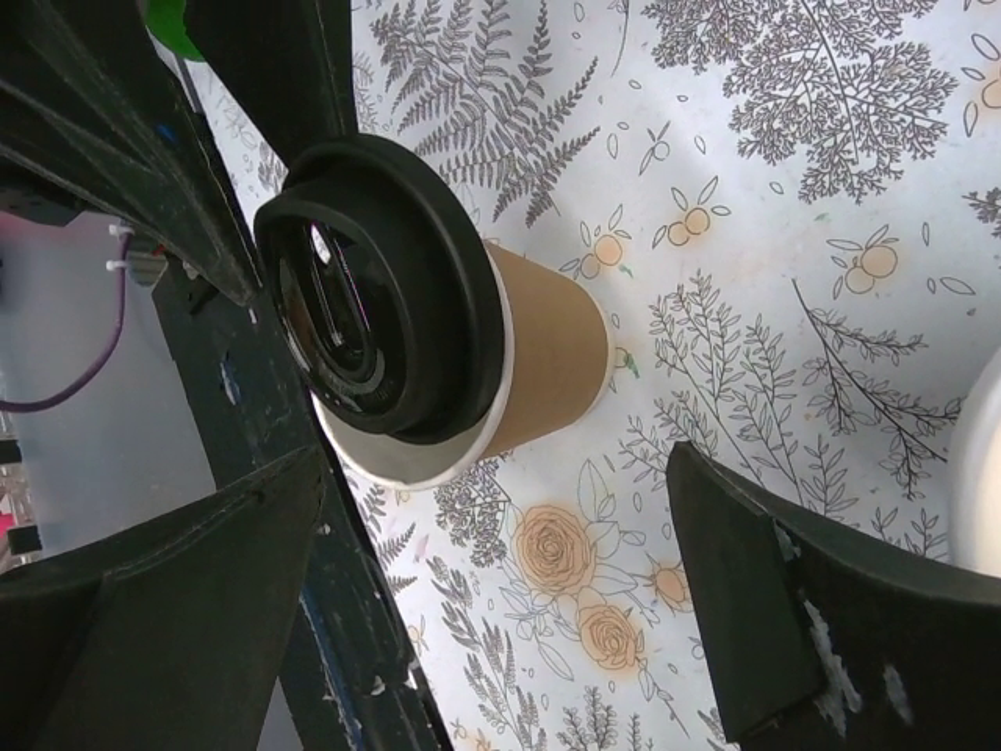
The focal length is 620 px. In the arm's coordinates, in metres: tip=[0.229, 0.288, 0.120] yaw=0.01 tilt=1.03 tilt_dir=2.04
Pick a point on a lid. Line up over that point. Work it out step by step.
Lid: pixel (377, 265)
Where the gripper would land: (663, 433)
Offset right in the picture ~ -0.015 m
Offset up in the picture ~ 0.045 m
Picture right, in the arm's axes = (cos(yaw), sin(yaw)) = (cos(0.01), sin(0.01)) = (1.000, 0.010)
Picture up, in the arm's axes = (-sin(yaw), cos(yaw)) = (-0.010, 1.000)
Move = offset right * picture right + offset up * picture up = -0.015 * (1.000, 0.010) + 0.045 * (-0.010, 1.000) = (-0.015, 0.045) m
Target = tip + move = (0.229, 0.288) + (-0.015, 0.045) = (0.214, 0.333) m
Length of the move = sqrt((-0.015)**2 + 0.045**2) = 0.047 m
Lined up already (within 0.02 m)? 0.047 >= 0.02, so no
